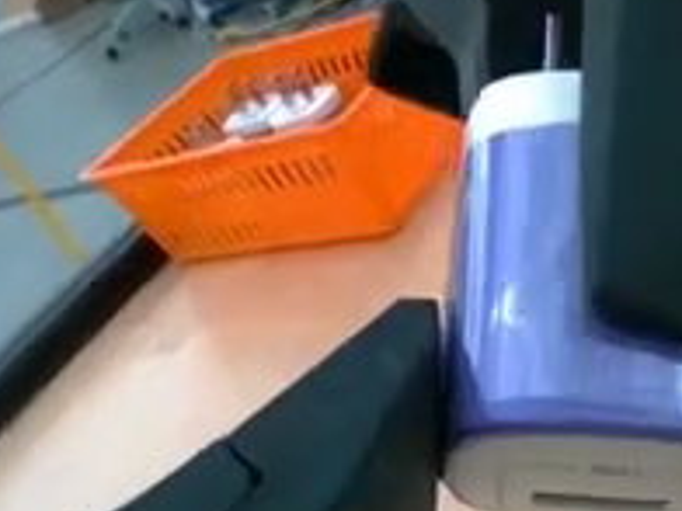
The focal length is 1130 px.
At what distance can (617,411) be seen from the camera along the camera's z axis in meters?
0.09

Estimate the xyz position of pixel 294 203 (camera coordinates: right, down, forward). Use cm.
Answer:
(-1.7, -2.1, 44.5)

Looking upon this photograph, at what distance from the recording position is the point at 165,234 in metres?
0.50

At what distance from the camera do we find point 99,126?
4087mm

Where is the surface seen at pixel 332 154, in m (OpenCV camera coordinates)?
(-0.002, -0.038, 0.417)

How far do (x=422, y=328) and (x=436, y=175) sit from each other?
36.4 centimetres

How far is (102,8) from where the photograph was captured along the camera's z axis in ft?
16.73

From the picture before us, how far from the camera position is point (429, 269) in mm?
402

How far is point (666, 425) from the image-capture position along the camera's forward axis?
0.09 m

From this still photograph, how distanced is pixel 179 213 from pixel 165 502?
1.386ft

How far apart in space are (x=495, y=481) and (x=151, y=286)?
0.43m

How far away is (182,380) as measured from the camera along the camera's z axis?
1.403ft

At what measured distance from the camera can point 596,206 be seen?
87 mm

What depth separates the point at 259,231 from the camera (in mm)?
468

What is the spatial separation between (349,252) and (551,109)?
35.1 centimetres

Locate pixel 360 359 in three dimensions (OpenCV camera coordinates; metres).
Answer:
(0.002, 0.008, 0.092)
